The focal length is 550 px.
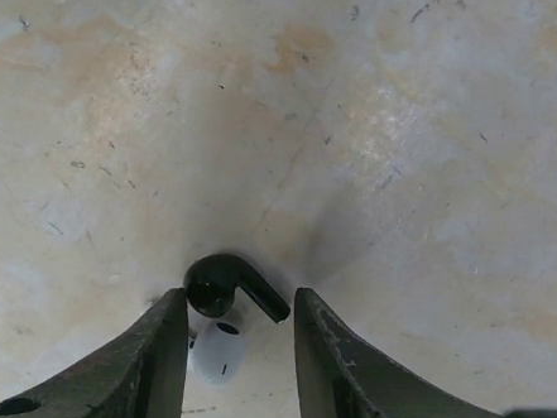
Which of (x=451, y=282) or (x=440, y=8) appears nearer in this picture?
(x=440, y=8)

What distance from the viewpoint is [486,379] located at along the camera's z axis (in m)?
0.169

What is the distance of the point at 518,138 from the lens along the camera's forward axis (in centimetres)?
14.1

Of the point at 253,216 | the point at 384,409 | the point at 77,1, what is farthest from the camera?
the point at 253,216

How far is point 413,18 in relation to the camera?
12.9 centimetres

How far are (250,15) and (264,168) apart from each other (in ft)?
0.122

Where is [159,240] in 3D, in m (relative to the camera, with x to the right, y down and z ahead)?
(-0.033, 0.009, 0.149)

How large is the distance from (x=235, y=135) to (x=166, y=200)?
0.026 m

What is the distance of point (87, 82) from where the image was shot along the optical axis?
0.434 feet

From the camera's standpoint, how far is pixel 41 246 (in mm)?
148

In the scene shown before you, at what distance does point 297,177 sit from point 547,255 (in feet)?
0.241

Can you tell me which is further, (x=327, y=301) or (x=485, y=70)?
(x=327, y=301)

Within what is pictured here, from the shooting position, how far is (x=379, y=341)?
162 millimetres

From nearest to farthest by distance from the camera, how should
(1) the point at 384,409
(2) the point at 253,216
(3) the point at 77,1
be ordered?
(1) the point at 384,409 < (3) the point at 77,1 < (2) the point at 253,216

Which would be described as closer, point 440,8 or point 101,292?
point 440,8

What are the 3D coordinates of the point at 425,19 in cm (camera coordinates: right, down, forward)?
(3.4, -4.4, 12.9)

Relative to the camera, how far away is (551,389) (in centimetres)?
17.0

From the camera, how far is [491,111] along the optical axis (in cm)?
13.8

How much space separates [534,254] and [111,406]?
124 mm

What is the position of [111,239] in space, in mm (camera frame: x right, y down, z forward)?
(-46, 8, 148)

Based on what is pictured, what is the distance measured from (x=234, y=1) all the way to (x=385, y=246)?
74mm

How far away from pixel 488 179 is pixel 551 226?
23mm

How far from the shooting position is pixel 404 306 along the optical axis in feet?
0.519
